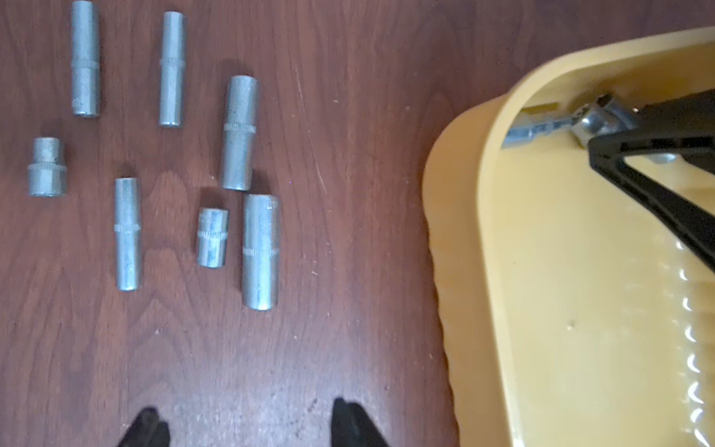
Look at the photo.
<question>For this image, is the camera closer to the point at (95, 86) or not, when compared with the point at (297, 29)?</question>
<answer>yes</answer>
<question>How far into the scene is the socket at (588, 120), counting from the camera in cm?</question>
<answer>around 24.0 centimetres</answer>
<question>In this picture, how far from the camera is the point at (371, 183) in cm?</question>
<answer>around 22.7 centimetres</answer>
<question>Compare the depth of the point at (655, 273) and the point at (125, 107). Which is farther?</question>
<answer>the point at (655, 273)</answer>
